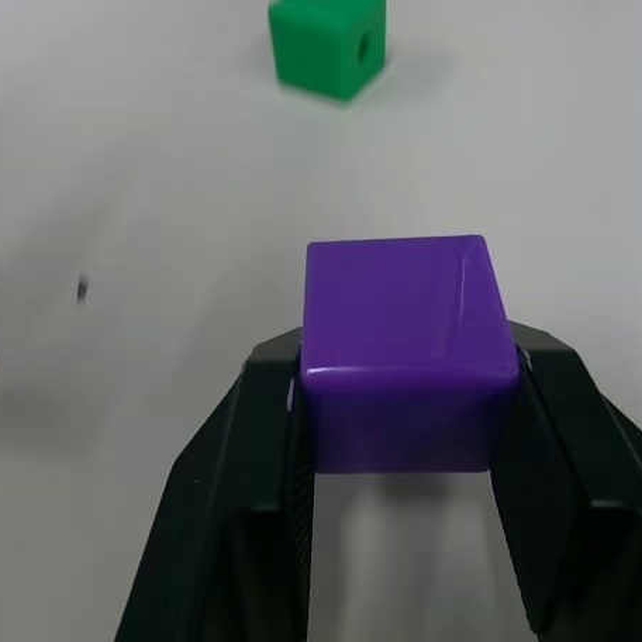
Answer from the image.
width of the purple block @ (x=407, y=347)?
A: 0.028 m B: 0.014 m C: 0.059 m
A
camera to the purple block @ (x=407, y=347) distance pls
A: 0.073 m B: 0.142 m C: 0.038 m
A
